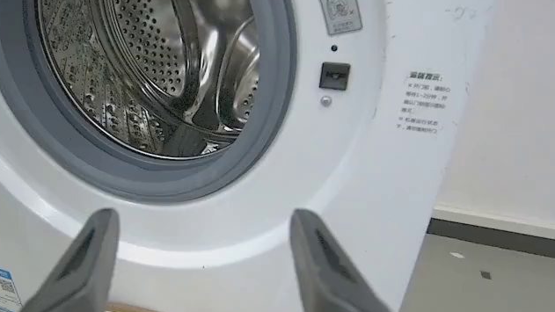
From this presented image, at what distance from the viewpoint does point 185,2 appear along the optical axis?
0.748 metres

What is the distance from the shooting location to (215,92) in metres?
0.821

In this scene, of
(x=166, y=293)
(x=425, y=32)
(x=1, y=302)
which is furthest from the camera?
(x=1, y=302)

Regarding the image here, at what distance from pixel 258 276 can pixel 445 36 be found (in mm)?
289

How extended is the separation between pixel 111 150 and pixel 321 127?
27.9cm

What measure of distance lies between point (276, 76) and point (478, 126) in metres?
0.605

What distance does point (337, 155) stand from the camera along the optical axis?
40.8cm

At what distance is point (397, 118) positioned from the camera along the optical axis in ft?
1.192

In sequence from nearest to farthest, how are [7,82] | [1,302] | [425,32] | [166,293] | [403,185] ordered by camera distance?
[425,32]
[403,185]
[7,82]
[166,293]
[1,302]

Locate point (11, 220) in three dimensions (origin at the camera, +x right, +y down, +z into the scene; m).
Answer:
(-0.359, 0.085, 0.529)

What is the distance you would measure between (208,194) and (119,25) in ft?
1.418

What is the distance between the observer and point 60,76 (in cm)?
53.2

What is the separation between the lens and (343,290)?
0.085m

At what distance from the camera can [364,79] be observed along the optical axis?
0.373 meters

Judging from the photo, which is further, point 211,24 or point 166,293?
point 211,24

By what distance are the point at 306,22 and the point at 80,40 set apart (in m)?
0.477

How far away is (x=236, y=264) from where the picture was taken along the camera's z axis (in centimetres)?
47.1

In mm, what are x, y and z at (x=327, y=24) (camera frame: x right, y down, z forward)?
(37, -102, 362)

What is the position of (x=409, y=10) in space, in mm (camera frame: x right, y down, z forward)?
(89, -100, 330)

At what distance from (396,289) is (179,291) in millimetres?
248

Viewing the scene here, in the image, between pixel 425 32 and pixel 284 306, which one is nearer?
pixel 425 32

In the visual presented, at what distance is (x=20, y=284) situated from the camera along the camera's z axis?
59.3cm

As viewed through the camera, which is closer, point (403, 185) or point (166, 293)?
point (403, 185)
